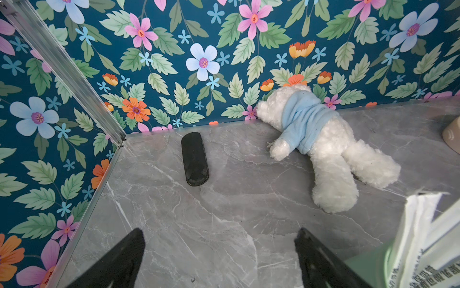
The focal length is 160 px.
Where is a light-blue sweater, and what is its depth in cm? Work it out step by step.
Position in the image: (307, 115)
Opposite edges: (285, 140), (319, 99)
Apparent size = sqrt((319 - 285)**2 + (140 - 99)**2) = 53 px
Actual size ~ 11.3 cm
Depth = focal length * actual size / apparent size = 160 * 11.3 / 53 = 34.1 cm
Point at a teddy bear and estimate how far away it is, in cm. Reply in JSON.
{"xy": [315, 131], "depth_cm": 33.5}
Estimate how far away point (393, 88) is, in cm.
45.9
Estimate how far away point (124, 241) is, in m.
0.082
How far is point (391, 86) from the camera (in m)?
0.455
